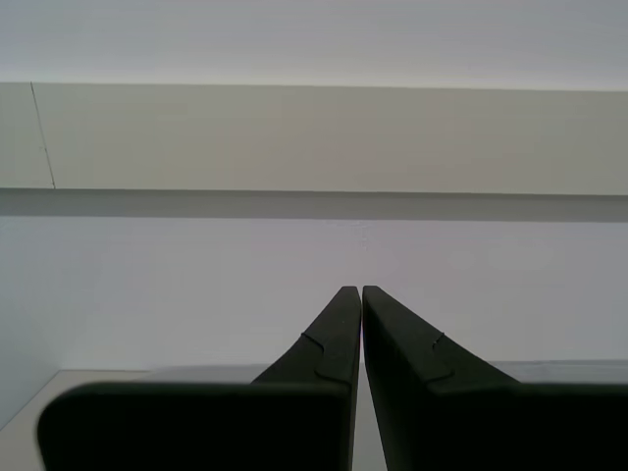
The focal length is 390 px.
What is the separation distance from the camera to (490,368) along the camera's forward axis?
61mm

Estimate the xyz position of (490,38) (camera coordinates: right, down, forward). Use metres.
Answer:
(0.177, -0.212, 0.402)

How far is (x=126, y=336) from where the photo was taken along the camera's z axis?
0.537 metres

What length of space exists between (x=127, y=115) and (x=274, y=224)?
201 mm

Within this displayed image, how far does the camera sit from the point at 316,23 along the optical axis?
395 mm

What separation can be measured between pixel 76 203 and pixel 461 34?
487mm

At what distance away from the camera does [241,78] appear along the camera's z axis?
1.349 ft

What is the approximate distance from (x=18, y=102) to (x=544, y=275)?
2.136ft

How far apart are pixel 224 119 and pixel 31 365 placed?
47.3 cm

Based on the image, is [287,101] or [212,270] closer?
[287,101]

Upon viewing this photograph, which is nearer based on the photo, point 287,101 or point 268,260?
point 287,101

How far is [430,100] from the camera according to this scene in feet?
1.296

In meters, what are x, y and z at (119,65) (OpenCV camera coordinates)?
(-0.215, -0.185, 0.405)

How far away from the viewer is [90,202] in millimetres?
471

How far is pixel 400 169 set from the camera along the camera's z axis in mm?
421

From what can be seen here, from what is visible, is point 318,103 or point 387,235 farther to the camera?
point 387,235

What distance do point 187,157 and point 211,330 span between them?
24.8cm

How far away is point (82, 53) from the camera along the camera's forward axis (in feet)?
1.314

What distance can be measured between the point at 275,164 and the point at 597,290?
465 millimetres

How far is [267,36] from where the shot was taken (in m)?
0.399

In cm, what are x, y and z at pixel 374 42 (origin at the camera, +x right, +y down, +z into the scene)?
(5.5, -20.7, 40.2)
